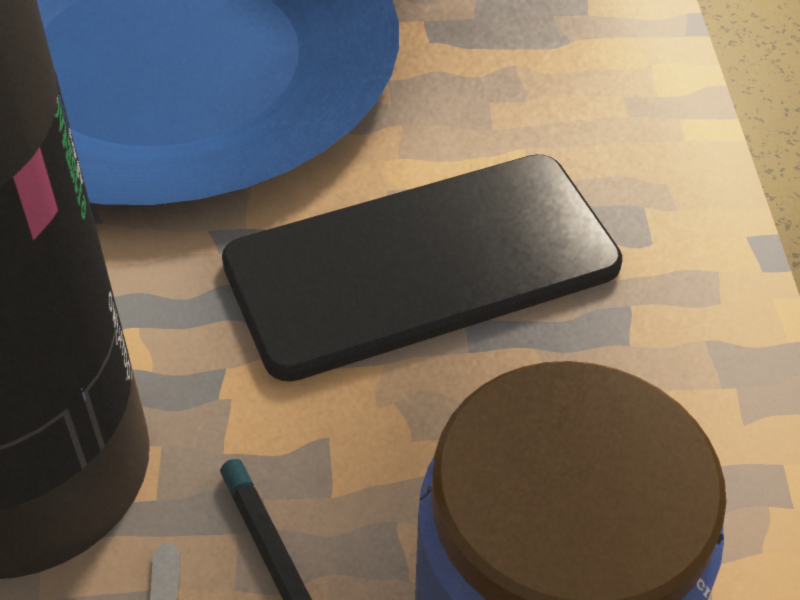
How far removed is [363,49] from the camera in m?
0.541

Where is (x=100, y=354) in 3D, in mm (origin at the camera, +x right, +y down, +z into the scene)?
(-85, 16, 357)

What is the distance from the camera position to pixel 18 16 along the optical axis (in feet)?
0.897

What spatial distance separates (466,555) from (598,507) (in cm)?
3.5

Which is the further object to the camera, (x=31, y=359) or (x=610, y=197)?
(x=610, y=197)

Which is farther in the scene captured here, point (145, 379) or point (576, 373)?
point (145, 379)

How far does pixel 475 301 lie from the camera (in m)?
0.457

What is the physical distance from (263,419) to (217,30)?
0.692 ft

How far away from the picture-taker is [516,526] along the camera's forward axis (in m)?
0.299

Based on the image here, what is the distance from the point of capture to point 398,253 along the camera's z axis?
0.472m

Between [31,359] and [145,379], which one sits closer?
[31,359]

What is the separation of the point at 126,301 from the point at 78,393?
0.386 feet

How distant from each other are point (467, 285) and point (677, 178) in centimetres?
11.0

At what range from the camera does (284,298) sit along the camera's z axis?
0.457m

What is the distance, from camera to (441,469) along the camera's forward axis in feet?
1.015

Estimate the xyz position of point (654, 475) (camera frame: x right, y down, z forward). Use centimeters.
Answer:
(6.3, 4.3, 30.9)

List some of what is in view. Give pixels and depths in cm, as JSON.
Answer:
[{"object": "phone", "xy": [416, 265], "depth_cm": 46.8}]

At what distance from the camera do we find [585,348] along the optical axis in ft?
1.489
